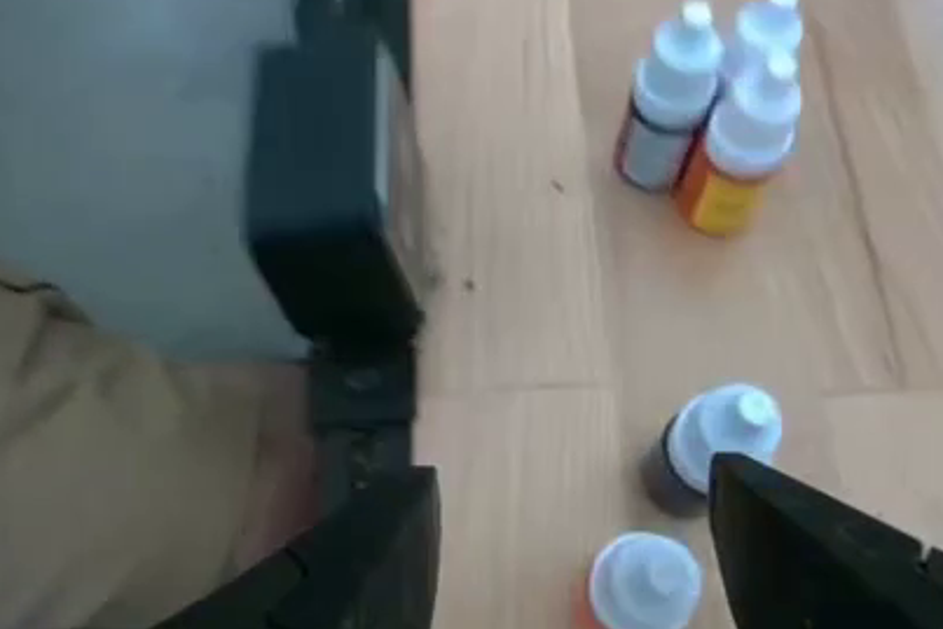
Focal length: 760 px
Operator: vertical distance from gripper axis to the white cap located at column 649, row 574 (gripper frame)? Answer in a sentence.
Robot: Shift 0.6 in down to line up.
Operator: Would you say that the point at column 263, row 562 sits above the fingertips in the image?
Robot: No.
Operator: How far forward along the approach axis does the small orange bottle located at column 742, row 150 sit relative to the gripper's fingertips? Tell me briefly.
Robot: 2.8 in or so.
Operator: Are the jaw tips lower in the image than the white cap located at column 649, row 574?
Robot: No.
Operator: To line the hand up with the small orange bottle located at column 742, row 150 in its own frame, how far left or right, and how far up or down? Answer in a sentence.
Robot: Move 1.6 in to the right and 1.5 in up.
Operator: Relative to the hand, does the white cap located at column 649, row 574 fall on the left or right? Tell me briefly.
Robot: Right, I think.
